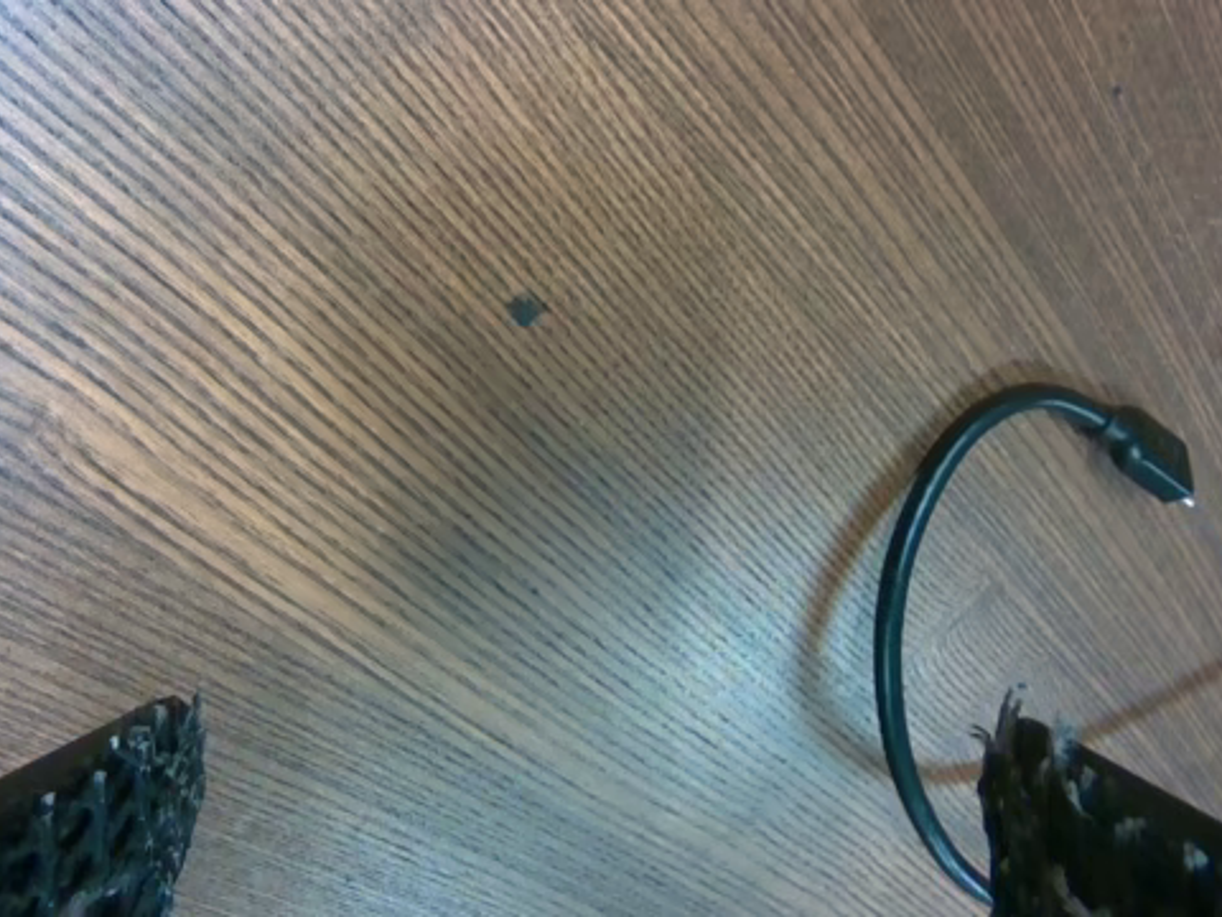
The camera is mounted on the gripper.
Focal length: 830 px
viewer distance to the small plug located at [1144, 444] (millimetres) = 184
